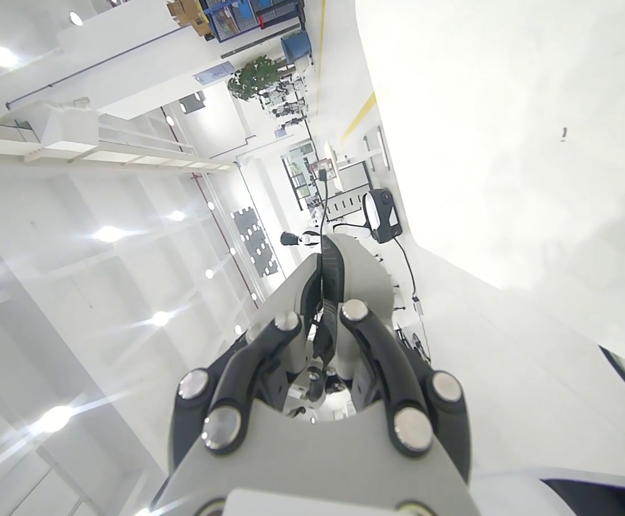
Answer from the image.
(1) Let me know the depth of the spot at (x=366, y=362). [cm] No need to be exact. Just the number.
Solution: 8
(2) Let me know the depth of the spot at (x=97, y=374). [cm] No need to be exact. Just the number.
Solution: 411
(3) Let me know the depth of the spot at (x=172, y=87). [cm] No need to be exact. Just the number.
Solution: 441
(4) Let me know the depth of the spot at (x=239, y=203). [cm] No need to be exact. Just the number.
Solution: 763
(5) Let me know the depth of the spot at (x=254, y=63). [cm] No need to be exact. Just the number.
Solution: 453
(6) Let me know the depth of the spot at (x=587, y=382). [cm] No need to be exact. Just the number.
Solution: 111
